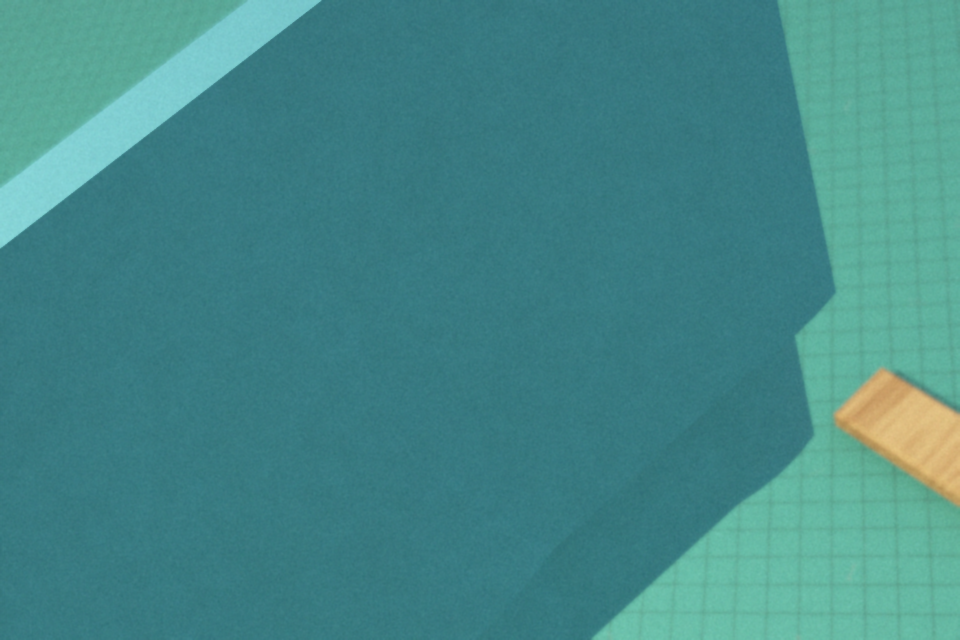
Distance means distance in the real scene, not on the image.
How long would a straight line from the point at x=186, y=480 to the point at x=329, y=21 be? A rough figure will do.
Answer:
Just about 8 centimetres.
Do you think the point at x=873, y=381 or the point at x=329, y=21 is closer to the camera?
Answer:
The point at x=329, y=21.
Please tell me the depth of the point at x=186, y=480 as seen from the camera. A rough figure will do.
Answer:
About 23 centimetres from the camera.
Report the point-to-point distance between the point at x=862, y=478 and the point at x=870, y=396. A rough figure will do.
Answer:
I'd say 3 centimetres.
